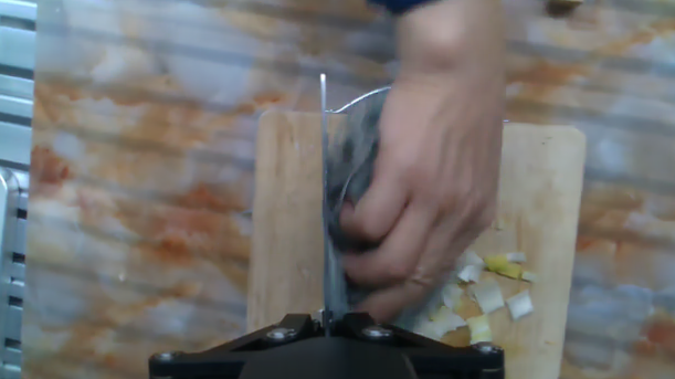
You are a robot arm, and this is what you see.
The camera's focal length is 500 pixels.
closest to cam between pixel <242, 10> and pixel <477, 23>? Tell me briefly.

Pixel <477, 23>, I think.

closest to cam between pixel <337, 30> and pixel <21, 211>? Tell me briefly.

Pixel <337, 30>, I think.

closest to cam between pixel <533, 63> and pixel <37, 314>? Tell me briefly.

Pixel <533, 63>, I think.

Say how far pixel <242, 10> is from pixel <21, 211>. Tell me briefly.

Roughly 26.6cm.

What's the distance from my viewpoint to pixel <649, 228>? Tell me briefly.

About 35.9cm.

